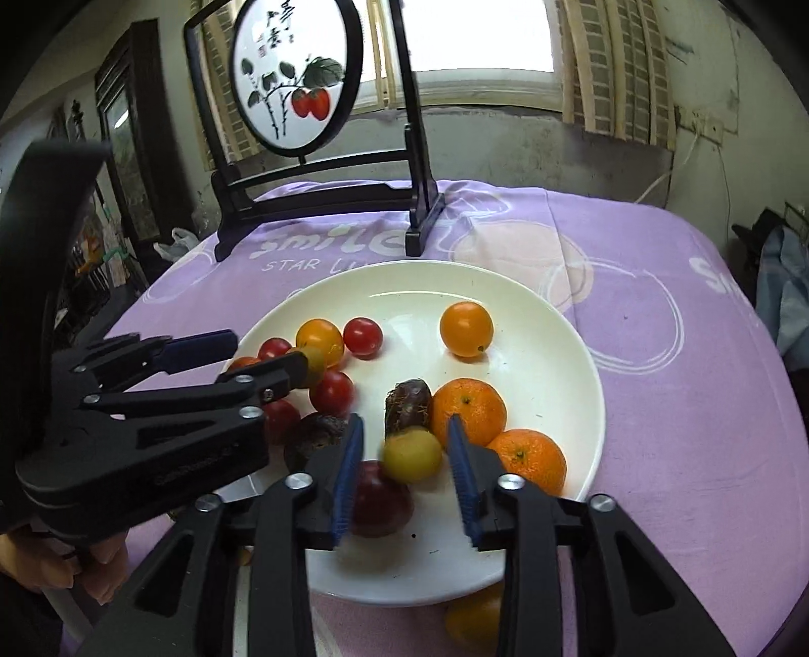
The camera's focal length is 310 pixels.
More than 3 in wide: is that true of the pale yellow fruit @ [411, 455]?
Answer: No
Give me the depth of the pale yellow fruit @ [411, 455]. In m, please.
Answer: 0.132 m
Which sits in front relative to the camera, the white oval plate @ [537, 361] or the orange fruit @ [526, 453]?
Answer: The orange fruit
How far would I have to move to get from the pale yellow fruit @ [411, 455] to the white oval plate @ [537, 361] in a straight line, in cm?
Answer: 12.0 cm
